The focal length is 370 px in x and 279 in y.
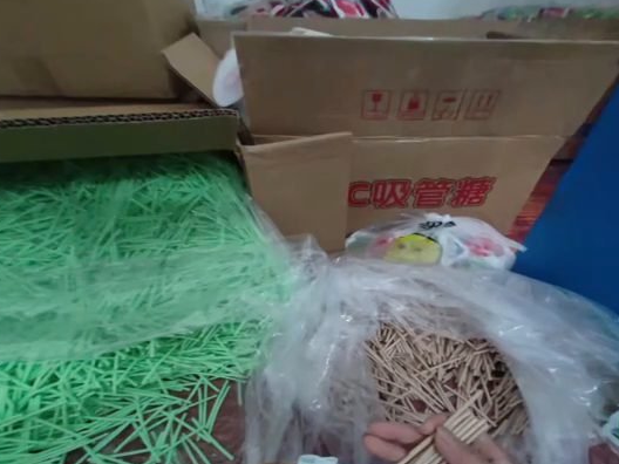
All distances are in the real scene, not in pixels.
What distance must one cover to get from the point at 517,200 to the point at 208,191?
22.01 inches

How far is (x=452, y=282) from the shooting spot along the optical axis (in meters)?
0.41

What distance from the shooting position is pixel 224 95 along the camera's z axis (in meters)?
0.55

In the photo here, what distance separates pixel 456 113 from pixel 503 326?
0.38 m

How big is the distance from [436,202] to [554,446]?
0.50 m

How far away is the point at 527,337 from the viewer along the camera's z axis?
0.37m

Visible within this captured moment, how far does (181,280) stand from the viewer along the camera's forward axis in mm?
423

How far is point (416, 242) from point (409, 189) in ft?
0.45

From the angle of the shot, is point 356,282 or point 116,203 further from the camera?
point 116,203

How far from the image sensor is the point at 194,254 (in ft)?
1.45

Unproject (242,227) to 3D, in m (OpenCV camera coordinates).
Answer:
(-0.085, -0.004, 0.494)

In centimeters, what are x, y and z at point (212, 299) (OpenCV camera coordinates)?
(-11.1, 10.5, 41.9)

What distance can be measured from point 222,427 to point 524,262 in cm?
53.1

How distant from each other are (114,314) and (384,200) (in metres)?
0.46

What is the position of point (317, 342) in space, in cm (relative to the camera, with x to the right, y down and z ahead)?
(0.8, 15.4, 36.7)

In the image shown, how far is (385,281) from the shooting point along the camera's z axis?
1.492ft

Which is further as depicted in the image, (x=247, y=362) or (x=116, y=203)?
(x=116, y=203)

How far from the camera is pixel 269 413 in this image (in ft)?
1.15

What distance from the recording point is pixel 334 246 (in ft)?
1.89

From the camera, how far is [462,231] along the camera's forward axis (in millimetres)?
591
